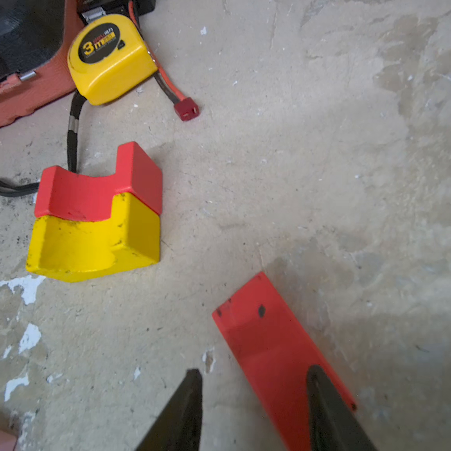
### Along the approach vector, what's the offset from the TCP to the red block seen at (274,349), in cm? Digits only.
1.3

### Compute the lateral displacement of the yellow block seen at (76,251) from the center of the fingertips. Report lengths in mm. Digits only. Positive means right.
-95

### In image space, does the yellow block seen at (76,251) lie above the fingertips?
yes

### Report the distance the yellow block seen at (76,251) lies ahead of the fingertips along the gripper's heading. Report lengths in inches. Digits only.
2.5

